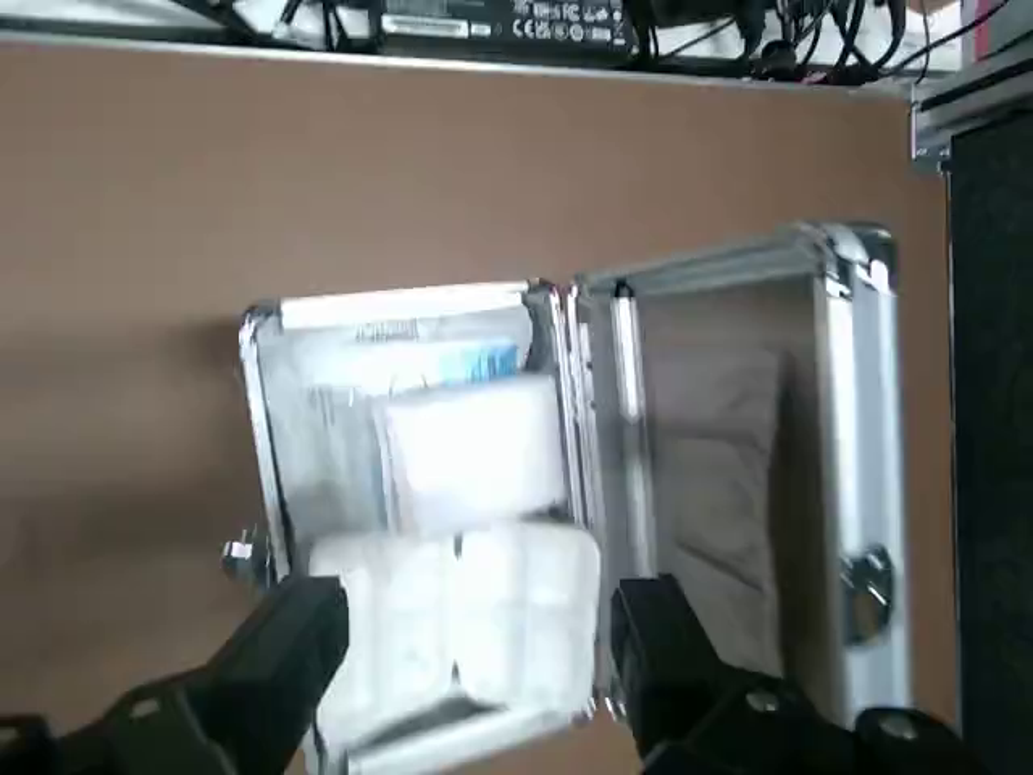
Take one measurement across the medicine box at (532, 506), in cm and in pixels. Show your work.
Real size ≈ 26.5 cm
Edges: (265, 538), (902, 464)
Size in pixels = √((902 - 265)² + (538 - 464)²) = 641 px
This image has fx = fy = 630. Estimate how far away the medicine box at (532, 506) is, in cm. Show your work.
Distance from the camera = focal length · real size / size in pixels = 630 · 26.5 / 641 = 26.0 cm
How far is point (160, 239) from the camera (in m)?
0.37
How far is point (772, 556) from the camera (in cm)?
25.4
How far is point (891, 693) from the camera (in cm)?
21.1
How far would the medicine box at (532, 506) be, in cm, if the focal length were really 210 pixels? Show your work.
Distance from the camera = focal length · real size / size in pixels = 210 · 26.5 / 641 = 8.7 cm
